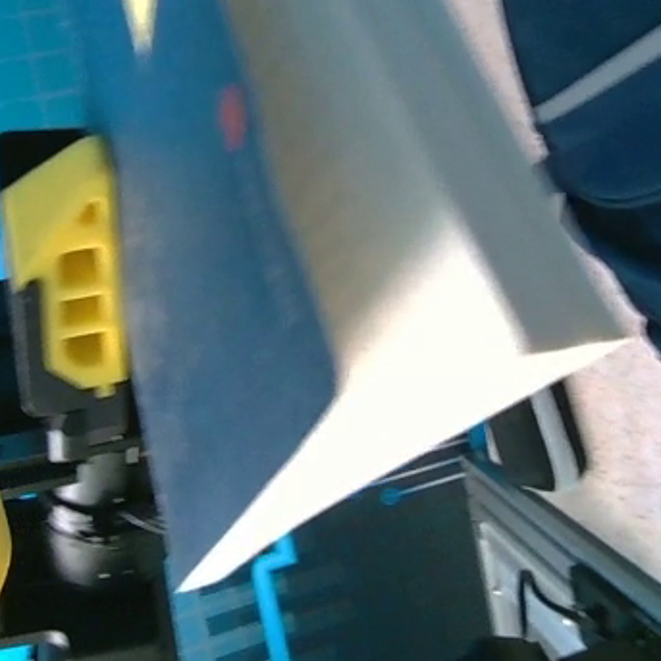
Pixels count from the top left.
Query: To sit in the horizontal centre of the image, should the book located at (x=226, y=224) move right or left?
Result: right
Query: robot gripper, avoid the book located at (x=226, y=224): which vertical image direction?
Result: down
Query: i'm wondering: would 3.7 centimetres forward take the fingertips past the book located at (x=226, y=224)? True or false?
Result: true
